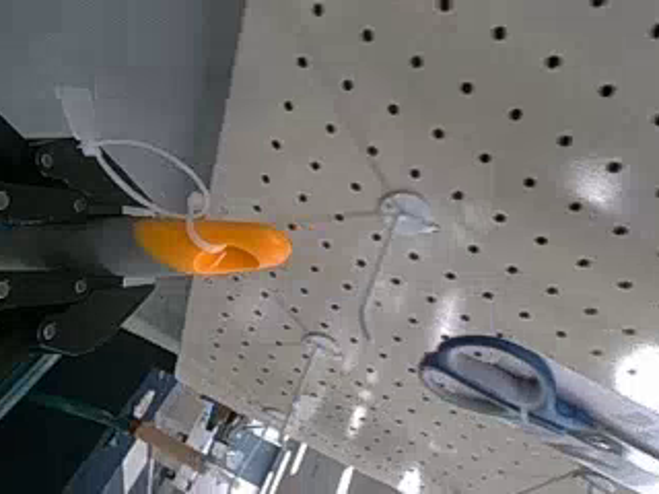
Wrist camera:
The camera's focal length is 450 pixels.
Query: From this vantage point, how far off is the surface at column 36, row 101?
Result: I'd say 0.396 metres.
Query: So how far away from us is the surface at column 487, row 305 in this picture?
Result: I'd estimate 0.315 metres.
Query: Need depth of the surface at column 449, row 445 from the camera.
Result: 0.448 metres, roughly.
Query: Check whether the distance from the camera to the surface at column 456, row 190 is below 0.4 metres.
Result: Yes
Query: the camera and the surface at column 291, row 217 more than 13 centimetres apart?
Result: Yes
